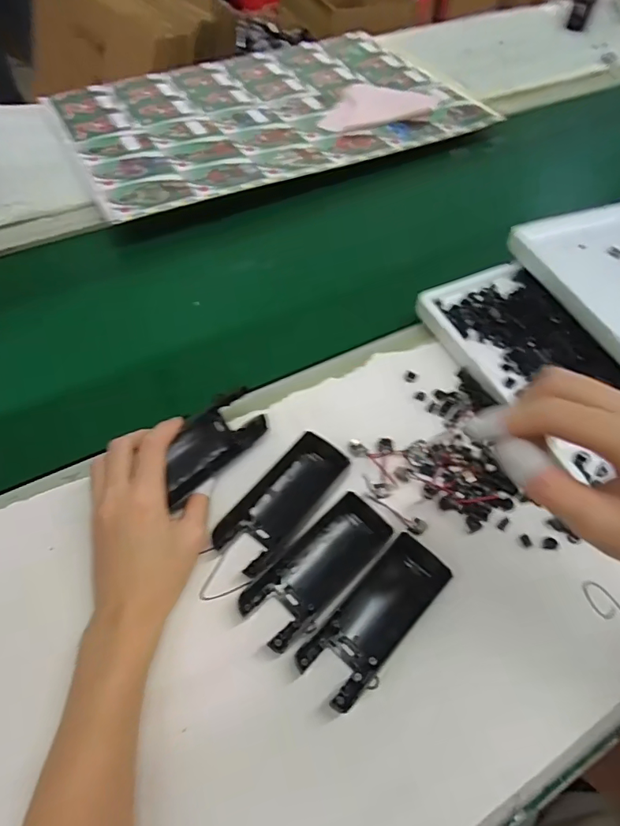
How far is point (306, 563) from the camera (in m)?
0.313
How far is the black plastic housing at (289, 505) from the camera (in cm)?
35.0
